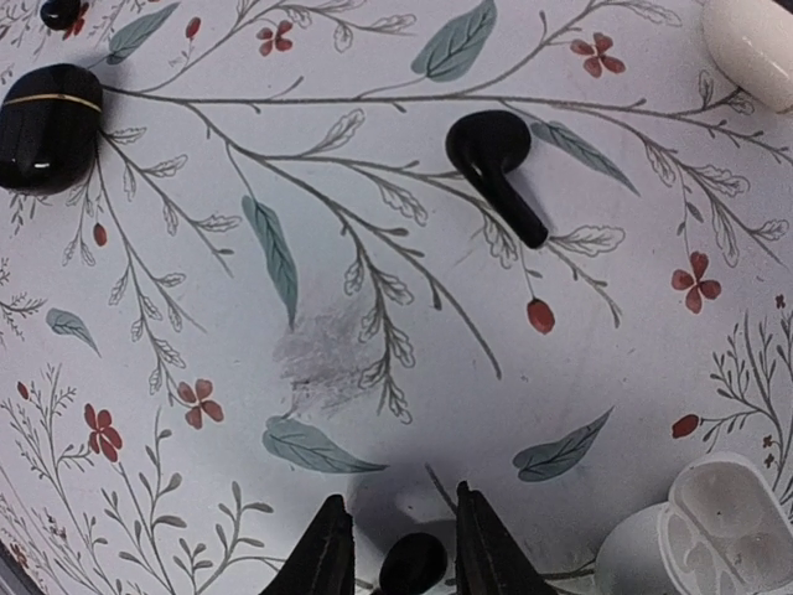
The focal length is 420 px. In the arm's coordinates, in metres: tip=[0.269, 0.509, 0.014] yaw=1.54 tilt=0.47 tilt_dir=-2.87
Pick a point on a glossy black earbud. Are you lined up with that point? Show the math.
Glossy black earbud: at (414, 567)
Where the gripper would land: (405, 505)
Offset right in the picture ≈ 0.003 m
Offset up in the picture ≈ -0.017 m
Picture right, in the arm's axes = (cos(yaw), sin(yaw)) = (cos(1.54), sin(1.54)) = (0.031, 1.000)
Picture up, in the arm's axes = (-sin(yaw), cos(yaw)) = (-1.000, 0.031)
Move = offset right × picture right + offset up × picture up = 0.003 × (0.031, 1.000) + (-0.017) × (-1.000, 0.031) = (0.017, 0.002) m
Target = tip + move = (0.269, 0.509) + (0.017, 0.002) = (0.286, 0.511) m
Length of the move = √(0.017² + 0.002²) = 0.017 m
Lined up (within 0.02 m)? 0.017 < 0.02, so yes
